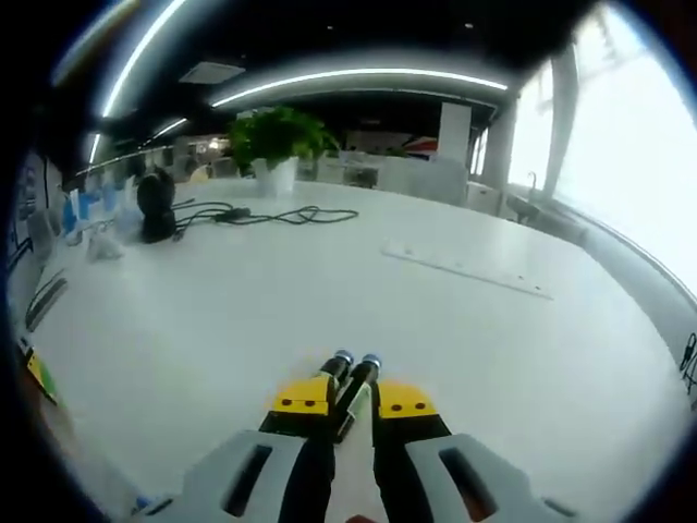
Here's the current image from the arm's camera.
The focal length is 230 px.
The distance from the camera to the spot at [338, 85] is 3.6 m.
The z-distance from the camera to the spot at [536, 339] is 0.2 m.
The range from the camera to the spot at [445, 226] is 0.5 m.
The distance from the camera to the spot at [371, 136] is 4.4 m.
